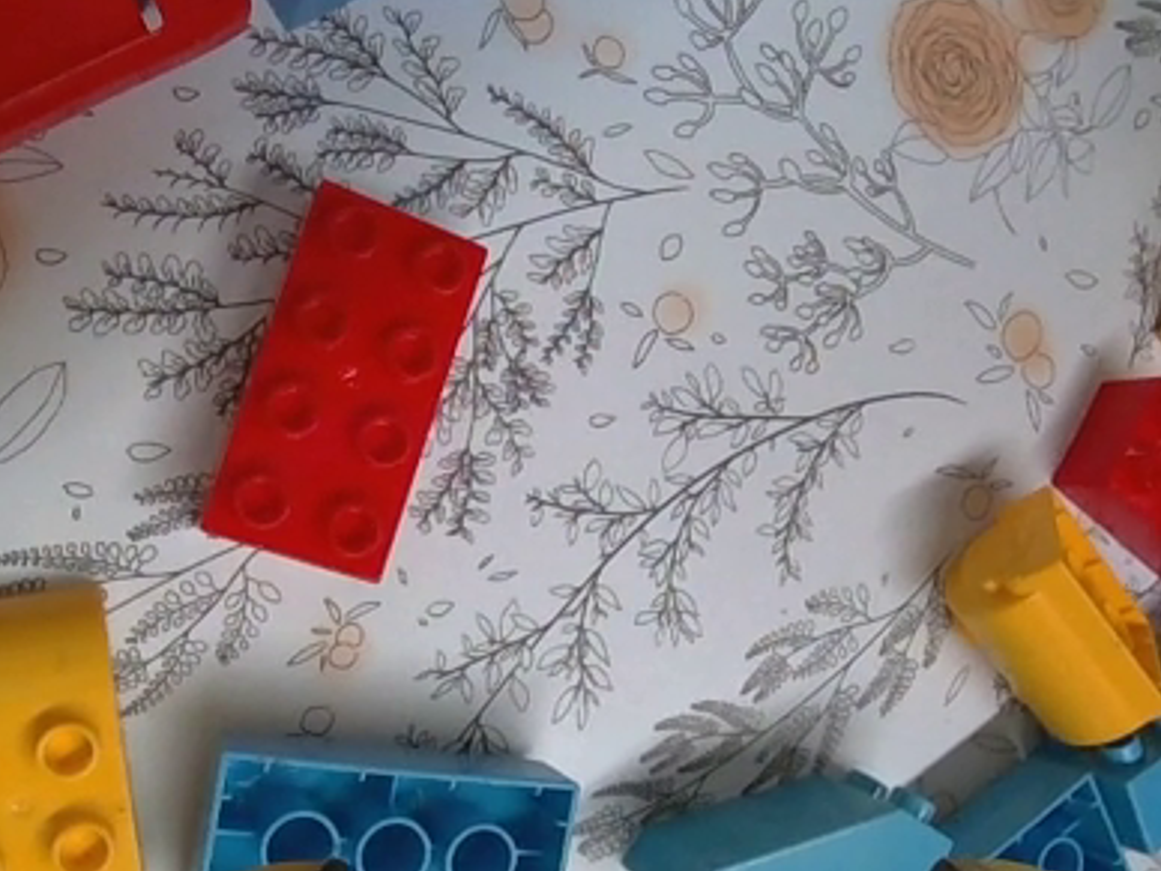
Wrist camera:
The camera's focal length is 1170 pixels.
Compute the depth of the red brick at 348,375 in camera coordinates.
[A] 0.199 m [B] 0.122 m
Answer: A
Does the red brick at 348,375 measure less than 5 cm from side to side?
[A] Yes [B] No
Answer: A
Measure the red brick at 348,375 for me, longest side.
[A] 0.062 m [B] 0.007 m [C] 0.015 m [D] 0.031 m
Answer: A
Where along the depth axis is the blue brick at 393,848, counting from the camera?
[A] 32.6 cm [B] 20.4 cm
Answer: B
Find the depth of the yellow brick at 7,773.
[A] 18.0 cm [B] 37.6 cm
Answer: A
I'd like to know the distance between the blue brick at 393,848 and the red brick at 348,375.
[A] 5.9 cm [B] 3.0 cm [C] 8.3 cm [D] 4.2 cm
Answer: C
